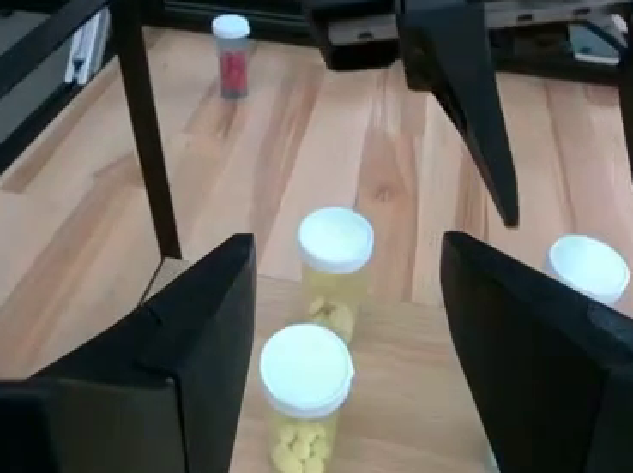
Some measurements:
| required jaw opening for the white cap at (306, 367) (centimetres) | 2.5 |
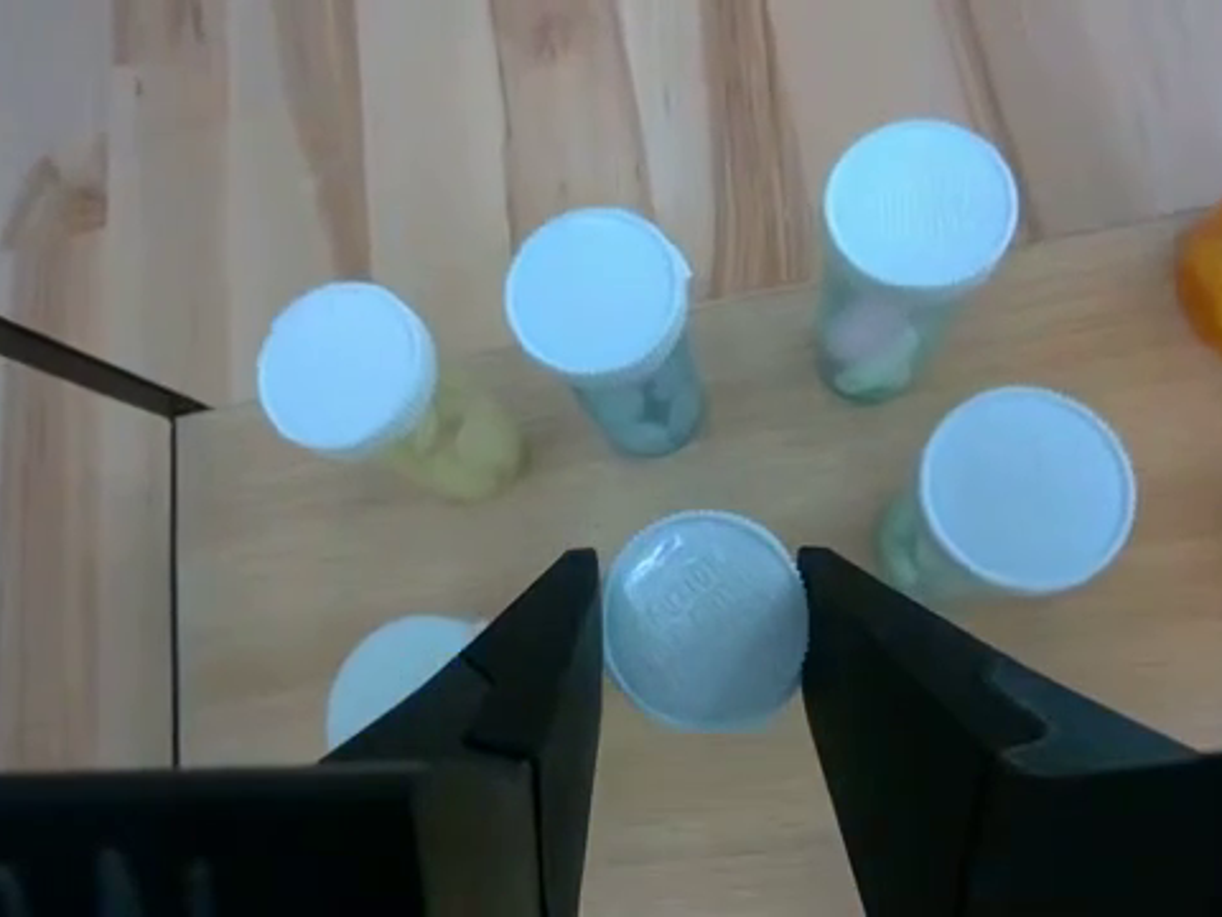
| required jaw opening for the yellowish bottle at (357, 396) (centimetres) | 2.1 |
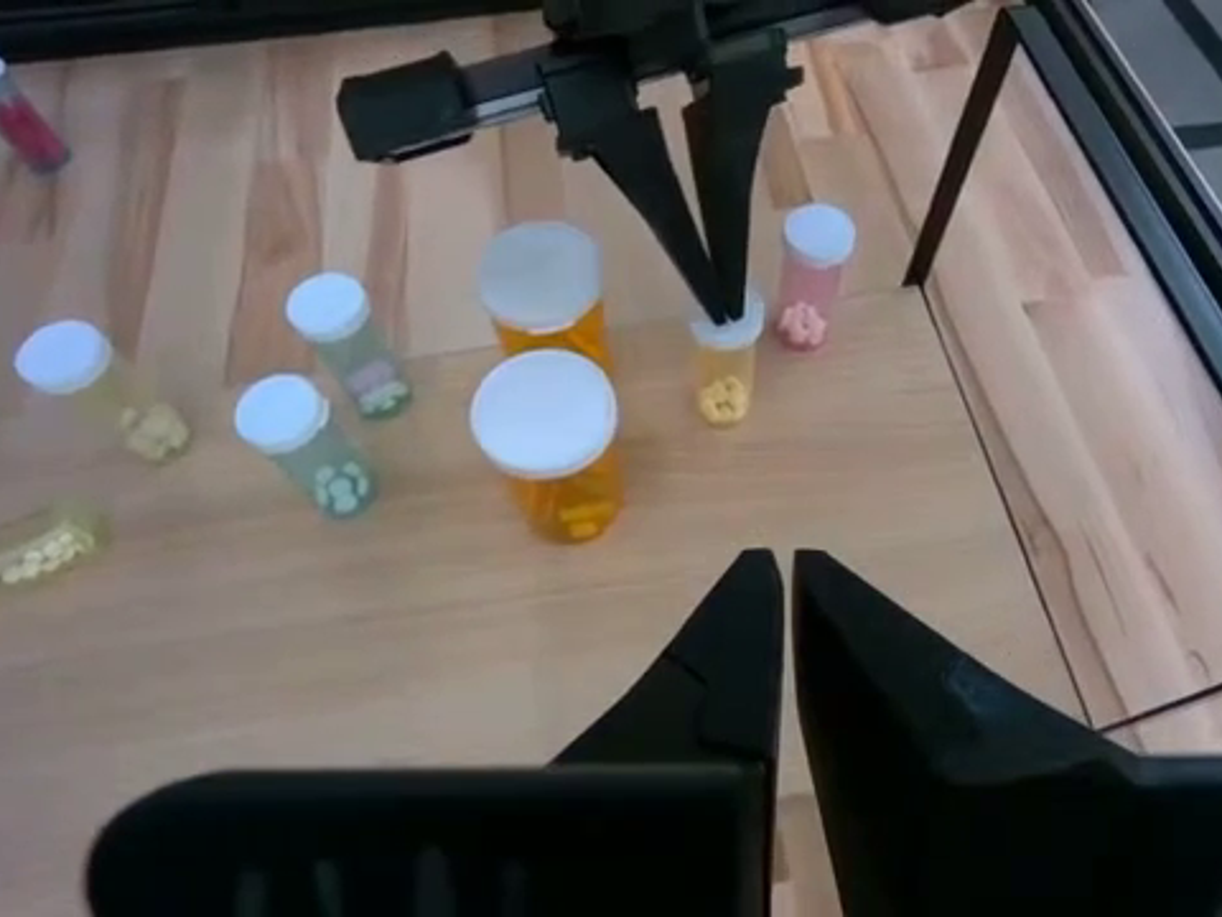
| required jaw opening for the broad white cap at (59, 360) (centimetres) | 2.9 |
